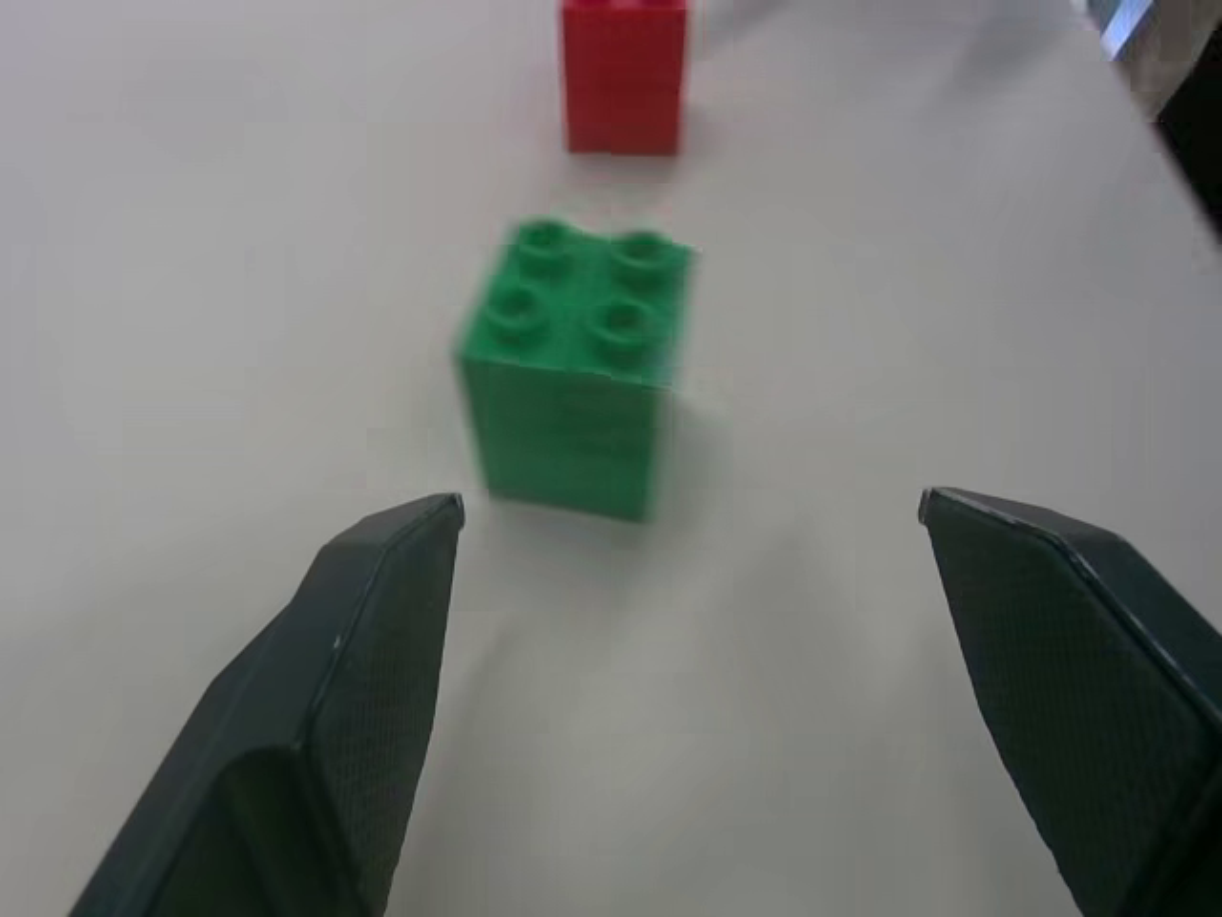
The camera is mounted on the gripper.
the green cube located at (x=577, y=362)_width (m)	0.029
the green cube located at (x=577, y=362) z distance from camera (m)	0.105
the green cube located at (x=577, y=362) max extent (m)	0.045
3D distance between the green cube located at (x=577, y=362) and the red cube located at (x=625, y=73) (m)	0.112
